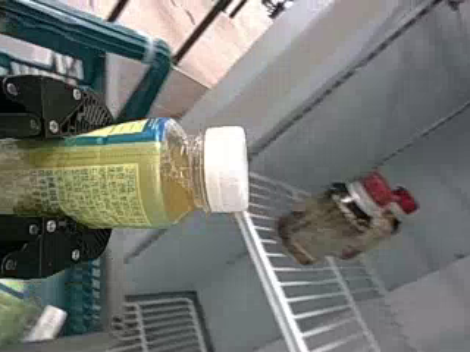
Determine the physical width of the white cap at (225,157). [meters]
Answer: 0.019 m
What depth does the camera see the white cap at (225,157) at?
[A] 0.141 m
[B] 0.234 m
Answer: A
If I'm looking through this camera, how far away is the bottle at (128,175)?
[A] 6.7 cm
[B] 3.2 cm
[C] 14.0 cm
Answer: C
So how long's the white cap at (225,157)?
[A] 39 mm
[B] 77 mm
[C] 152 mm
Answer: A
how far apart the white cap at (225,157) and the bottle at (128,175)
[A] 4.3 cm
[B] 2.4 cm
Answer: A
